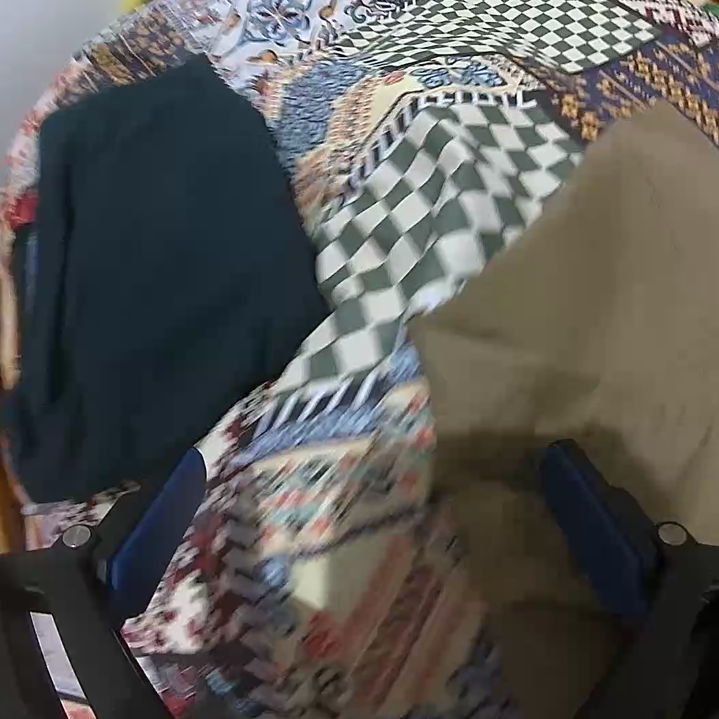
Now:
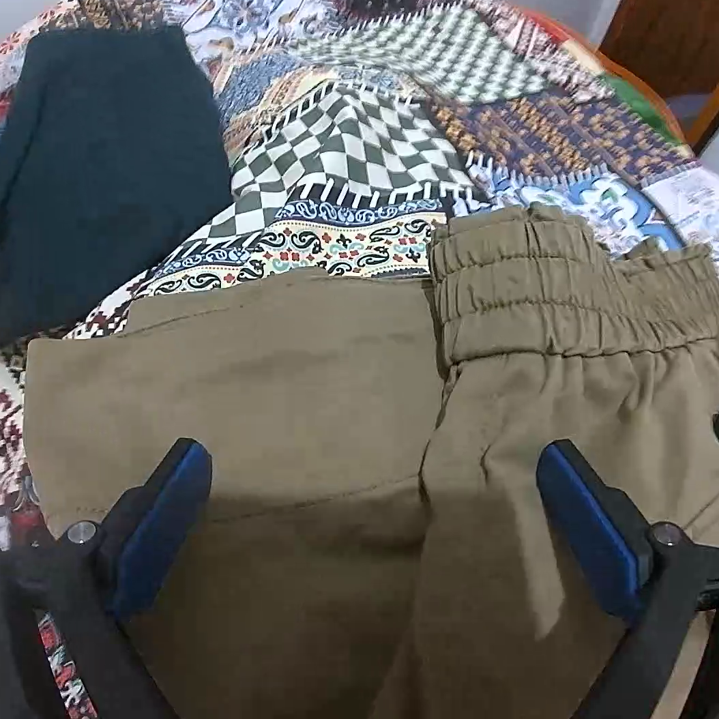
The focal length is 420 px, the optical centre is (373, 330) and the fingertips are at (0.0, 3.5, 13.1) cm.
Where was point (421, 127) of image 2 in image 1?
[550, 139]
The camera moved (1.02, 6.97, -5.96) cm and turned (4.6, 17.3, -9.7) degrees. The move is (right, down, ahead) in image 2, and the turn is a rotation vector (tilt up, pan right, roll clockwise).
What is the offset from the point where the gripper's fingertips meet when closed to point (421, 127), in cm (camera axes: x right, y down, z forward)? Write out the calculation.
Same point in image 1: (550, 139)
Lens distortion: large, but it mostly cancels out here
Corrected for the turn = (550, 139) rotated by (-4.6, -17.3, 9.7) degrees = (434, 211)
Shift in y = 211 - 127 = 84 px
Pixels from centre = 211 - 330 = -119 px
Depth = (focal length × move down - pixels from centre × move ahead) / shift = (420 × 6.97 - (-119) × (-5.96)) / 84 = (2927.4 - 709.24) / 84 = 2218.16 / 84 = 26.4 cm
Right of the camera ≈ 3.3 cm
Down from the camera ≈ -13.9 cm
From the fingertips = (right, down, depth) - fingertips = (3.3, -13.9, 26.4) - (0.0, 3.5, 13.1) = (3.3, -17.4, 13.3) cm
Between the fingers? no
